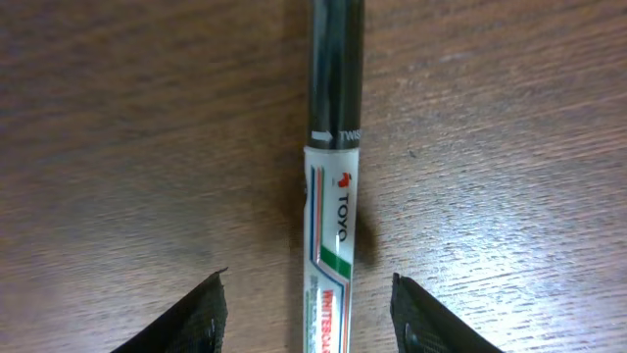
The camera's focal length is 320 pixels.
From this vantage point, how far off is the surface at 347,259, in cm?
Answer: 9.4 cm
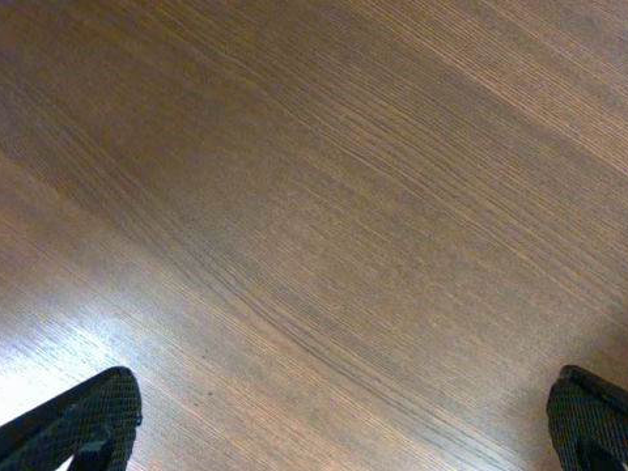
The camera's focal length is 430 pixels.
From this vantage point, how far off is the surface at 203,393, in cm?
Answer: 38.9 cm
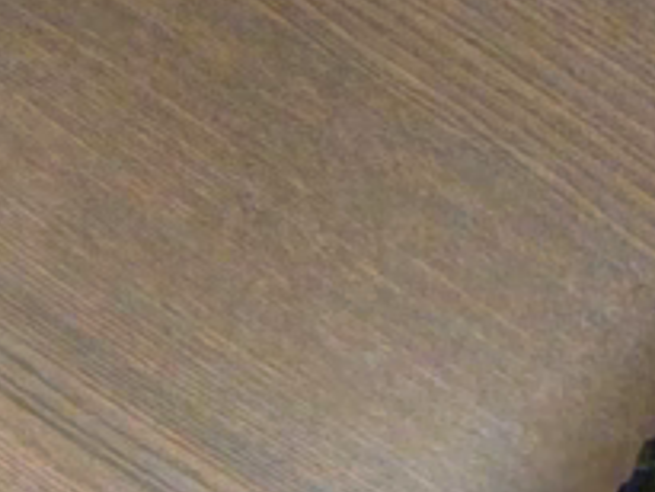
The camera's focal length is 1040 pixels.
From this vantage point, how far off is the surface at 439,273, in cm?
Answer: 37.1 cm
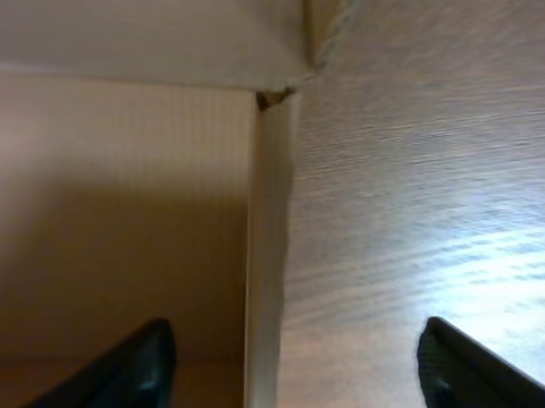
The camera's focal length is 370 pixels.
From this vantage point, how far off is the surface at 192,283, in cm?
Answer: 16.8 cm
